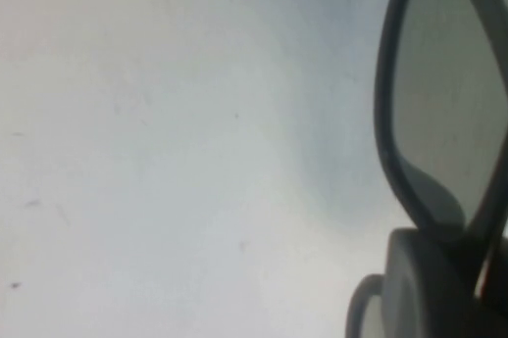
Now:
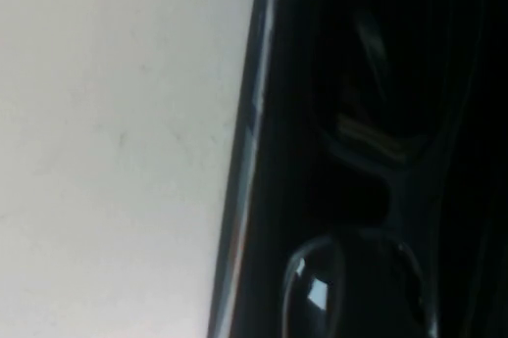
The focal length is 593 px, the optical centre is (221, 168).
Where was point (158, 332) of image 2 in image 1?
out of view
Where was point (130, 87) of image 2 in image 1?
out of view
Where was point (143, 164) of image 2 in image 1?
out of view
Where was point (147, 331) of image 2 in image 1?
out of view
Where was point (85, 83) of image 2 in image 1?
out of view
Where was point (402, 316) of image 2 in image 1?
on the gripper
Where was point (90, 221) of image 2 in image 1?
out of view
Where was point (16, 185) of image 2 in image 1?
out of view
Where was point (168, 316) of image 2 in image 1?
out of view
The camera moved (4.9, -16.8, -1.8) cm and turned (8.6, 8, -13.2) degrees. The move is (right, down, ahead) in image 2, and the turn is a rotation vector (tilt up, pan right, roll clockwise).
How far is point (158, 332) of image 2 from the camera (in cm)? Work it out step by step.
Match in image 1: out of view, so can't triangulate
Depth by eye ≈ 19.2 cm
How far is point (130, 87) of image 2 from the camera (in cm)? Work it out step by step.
Match in image 1: out of view, so can't triangulate
Depth by eye ≈ 17.7 cm
